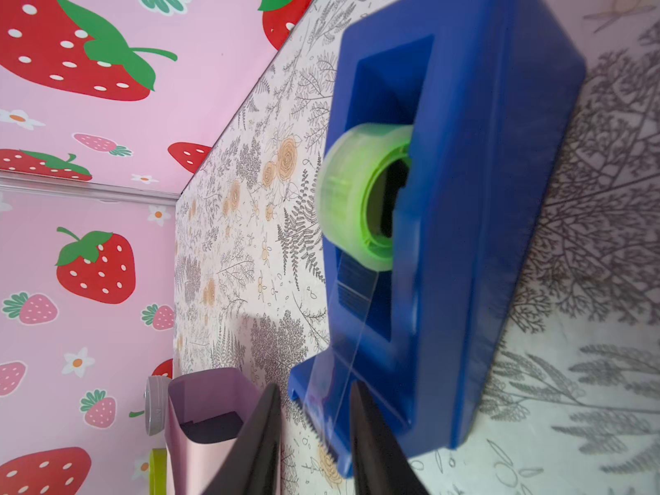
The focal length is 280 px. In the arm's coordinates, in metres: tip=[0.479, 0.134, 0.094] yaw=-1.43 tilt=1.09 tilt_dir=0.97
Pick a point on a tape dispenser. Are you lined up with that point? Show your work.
Tape dispenser: at (481, 215)
Where the gripper would land if lowered vertically: (339, 391)
Error right in the picture: about 0.047 m
Error up in the picture: about 0.055 m
Picture right, in the arm's axes = (cos(yaw), sin(yaw)) = (cos(-1.43), sin(-1.43)) = (0.140, -0.990)
Picture up, in the arm's axes = (-sin(yaw), cos(yaw)) = (0.990, 0.140)
Move = error right * picture right + error up * picture up = 0.047 * (0.140, -0.990) + 0.055 * (0.990, 0.140) = (0.061, -0.039) m
New position = tip + move = (0.479, 0.134) + (0.061, -0.039) = (0.540, 0.095) m
Length of the move = sqrt(0.061^2 + (-0.039)^2) = 0.072 m
Lined up (within 0.02 m)? 0.072 >= 0.02, so no
